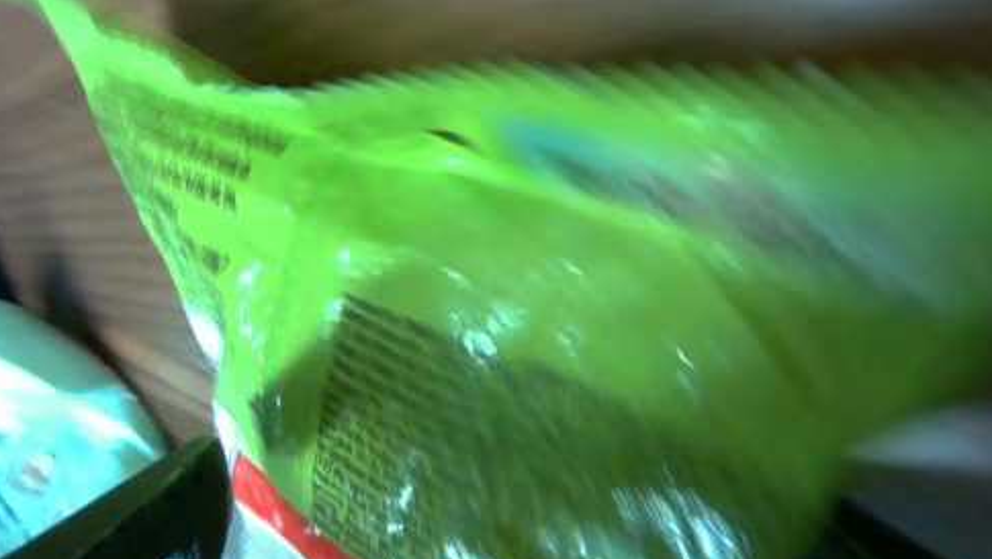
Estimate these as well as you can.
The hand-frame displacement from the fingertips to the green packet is 1 cm right, 3 cm up and 0 cm back.
